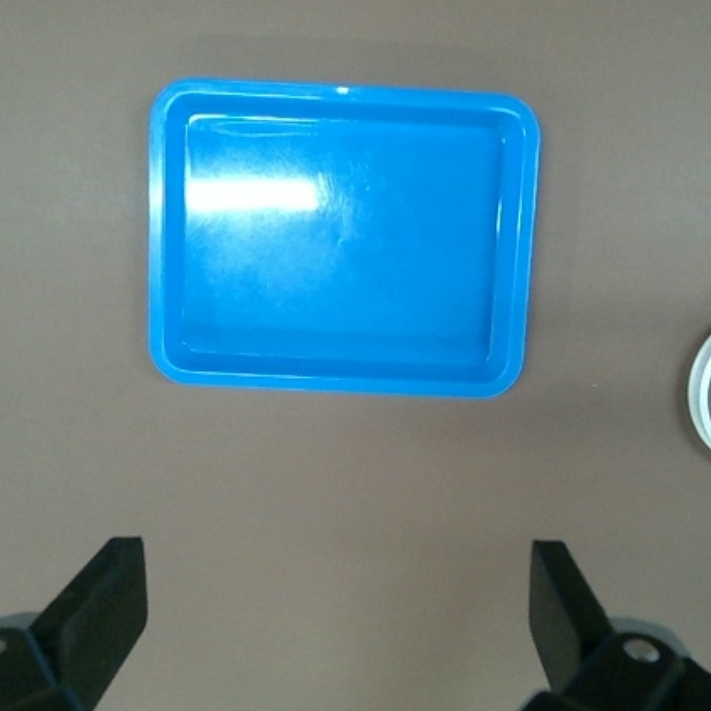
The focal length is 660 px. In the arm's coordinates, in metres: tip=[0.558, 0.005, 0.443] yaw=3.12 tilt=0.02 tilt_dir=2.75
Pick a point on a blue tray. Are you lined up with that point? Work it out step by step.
Blue tray: at (340, 374)
Spot straight below the gripper: (360, 351)
Gap right in the image ≈ -0.019 m
Gap up in the image ≈ -0.018 m
Image right, in the arm's axes = (cos(yaw), sin(yaw)) = (cos(3.12), sin(3.12)) = (-1.000, 0.022)
Image up, in the arm's axes = (-sin(yaw), cos(yaw)) = (-0.022, -1.000)
Move = gap right * image right + gap up * image up = -0.019 * (-1.000, 0.022) + (-0.018) * (-0.022, -1.000) = (0.019, 0.018) m
Target = tip + move = (0.558, 0.005) + (0.019, 0.018) = (0.577, 0.023) m
Distance to move = sqrt(0.019^2 + 0.018^2) = 0.026 m
Lined up (within 0.02 m)? 0.026 >= 0.02, so no
